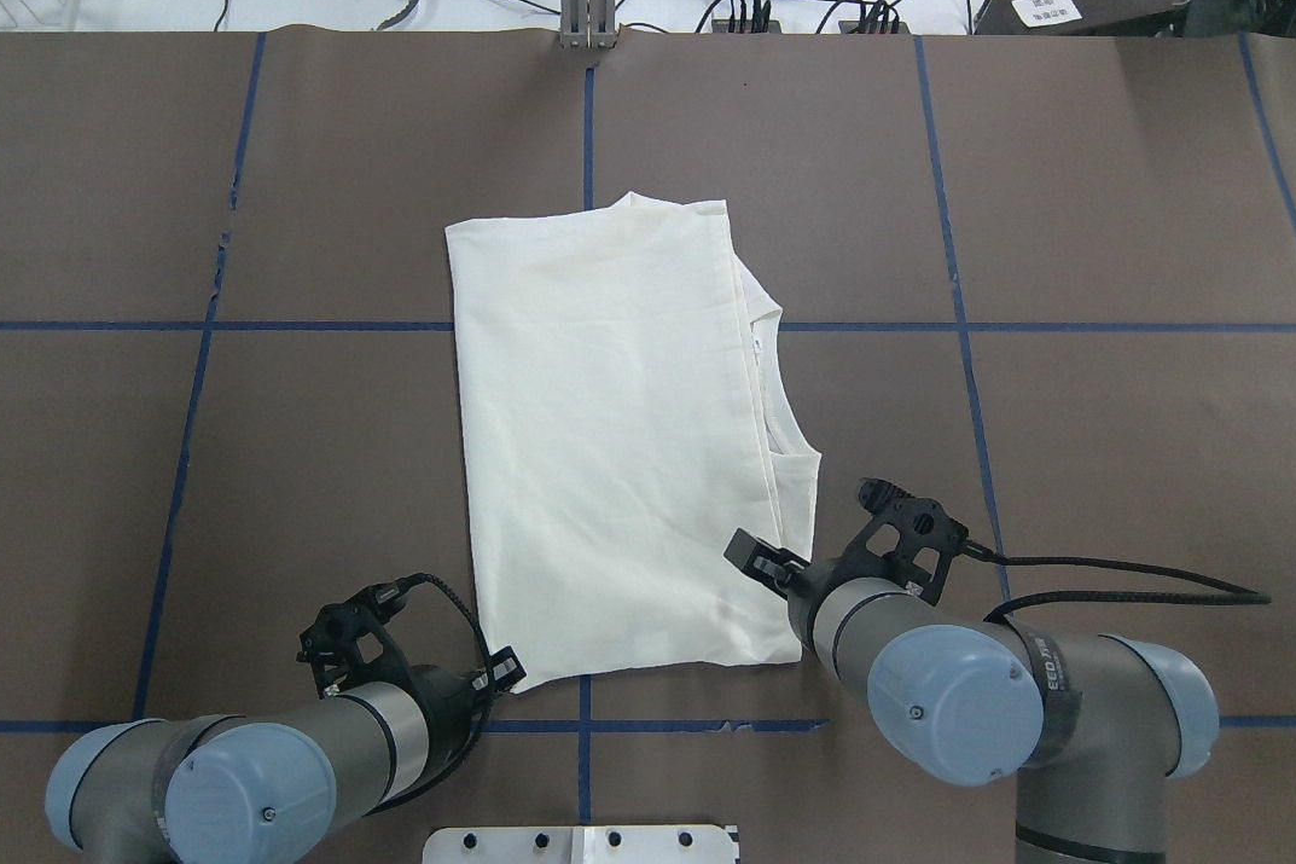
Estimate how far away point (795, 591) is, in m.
0.617
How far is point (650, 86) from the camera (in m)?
1.019
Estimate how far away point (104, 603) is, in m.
0.790
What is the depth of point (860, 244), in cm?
93.8
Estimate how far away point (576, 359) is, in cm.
87.0
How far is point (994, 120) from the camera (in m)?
0.994
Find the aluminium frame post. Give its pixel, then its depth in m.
(587, 21), 0.991 m
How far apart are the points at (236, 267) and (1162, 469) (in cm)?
99.1
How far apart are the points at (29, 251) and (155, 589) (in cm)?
42.4
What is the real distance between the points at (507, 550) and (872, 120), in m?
0.659
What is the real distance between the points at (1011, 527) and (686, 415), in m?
0.334
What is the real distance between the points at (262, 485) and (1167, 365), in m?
0.940
